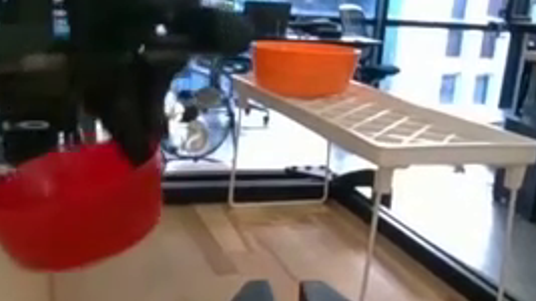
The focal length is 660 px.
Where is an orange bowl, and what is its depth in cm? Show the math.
Location: (302, 69)
Opposite edges: (255, 69), (354, 69)
Size in the image = 354 - 255 = 99 px
True size ≈ 9.9 cm
Depth = focal length * true size / size in the image = 660 * 9.9 / 99 = 66.0 cm
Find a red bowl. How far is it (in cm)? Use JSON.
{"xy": [69, 209], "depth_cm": 39.3}
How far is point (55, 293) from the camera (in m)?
0.543
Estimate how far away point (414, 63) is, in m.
4.363
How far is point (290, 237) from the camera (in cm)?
69.9
